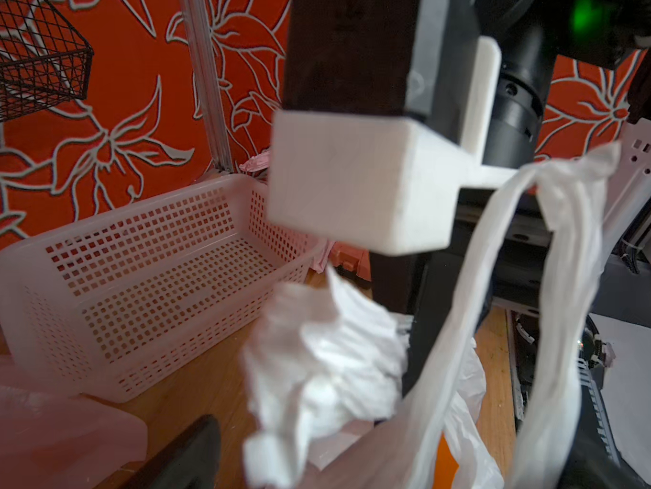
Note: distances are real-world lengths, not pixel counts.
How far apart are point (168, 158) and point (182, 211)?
0.240 meters

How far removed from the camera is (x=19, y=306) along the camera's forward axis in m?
0.420

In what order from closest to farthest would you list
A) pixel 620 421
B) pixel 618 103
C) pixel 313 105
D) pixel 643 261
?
pixel 313 105 → pixel 620 421 → pixel 618 103 → pixel 643 261

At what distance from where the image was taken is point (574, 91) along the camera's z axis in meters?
0.541

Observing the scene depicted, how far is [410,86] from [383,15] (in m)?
0.013

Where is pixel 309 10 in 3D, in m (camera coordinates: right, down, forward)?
(-0.003, -0.042, 0.063)

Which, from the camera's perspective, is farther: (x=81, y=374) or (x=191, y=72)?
(x=191, y=72)

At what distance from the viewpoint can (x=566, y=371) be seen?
0.226ft

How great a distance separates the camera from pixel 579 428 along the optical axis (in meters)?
0.379

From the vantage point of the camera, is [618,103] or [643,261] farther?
[643,261]

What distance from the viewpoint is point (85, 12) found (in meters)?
0.562

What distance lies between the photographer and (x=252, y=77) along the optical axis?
77.5 cm

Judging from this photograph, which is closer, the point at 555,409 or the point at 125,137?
the point at 555,409

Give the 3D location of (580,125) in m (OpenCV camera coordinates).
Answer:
(0.509, -0.222, 0.566)

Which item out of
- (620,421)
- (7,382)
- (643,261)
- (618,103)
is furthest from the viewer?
(643,261)

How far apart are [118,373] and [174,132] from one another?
54.9 centimetres

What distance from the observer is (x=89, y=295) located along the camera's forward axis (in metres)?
0.544

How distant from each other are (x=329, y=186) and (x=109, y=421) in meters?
0.383

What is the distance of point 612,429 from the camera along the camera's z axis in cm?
37.5

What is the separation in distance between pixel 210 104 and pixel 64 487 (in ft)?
2.379

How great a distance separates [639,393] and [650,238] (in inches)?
15.57

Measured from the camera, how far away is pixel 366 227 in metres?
0.060

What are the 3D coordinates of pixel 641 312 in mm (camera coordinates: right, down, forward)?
(597, 122, 515)
